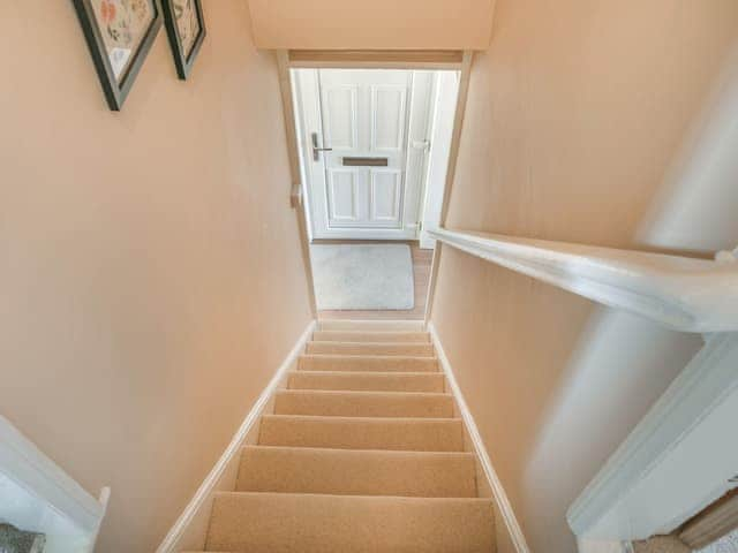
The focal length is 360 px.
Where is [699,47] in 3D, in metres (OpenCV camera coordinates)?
(0.42, -0.29, 0.47)

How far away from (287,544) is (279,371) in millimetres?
996

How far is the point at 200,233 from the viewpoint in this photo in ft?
3.58

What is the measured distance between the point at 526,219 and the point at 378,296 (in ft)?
9.12

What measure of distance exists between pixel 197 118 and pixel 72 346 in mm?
737

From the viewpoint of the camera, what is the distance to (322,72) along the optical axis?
3365 mm

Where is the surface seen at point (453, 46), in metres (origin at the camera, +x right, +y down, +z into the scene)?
(0.40, -1.09, 1.72)

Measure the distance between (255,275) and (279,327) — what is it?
0.53 meters

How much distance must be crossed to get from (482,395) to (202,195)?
122 centimetres

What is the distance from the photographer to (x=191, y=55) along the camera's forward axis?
0.99 m

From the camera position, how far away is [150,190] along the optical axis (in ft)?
2.75

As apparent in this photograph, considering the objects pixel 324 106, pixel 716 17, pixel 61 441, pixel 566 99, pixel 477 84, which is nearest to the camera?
pixel 716 17

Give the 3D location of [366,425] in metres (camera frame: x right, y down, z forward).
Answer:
(-0.01, 0.67, 1.64)

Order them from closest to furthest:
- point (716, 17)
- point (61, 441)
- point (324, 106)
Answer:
point (716, 17), point (61, 441), point (324, 106)

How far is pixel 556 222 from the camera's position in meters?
0.86

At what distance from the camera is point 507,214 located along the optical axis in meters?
1.26

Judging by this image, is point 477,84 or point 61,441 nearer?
point 61,441

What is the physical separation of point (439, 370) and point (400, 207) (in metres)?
2.42

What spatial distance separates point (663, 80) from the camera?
0.53m

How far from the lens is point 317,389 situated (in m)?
2.15

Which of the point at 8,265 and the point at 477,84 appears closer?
the point at 8,265

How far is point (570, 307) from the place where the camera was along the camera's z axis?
0.74m

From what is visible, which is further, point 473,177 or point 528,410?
point 473,177
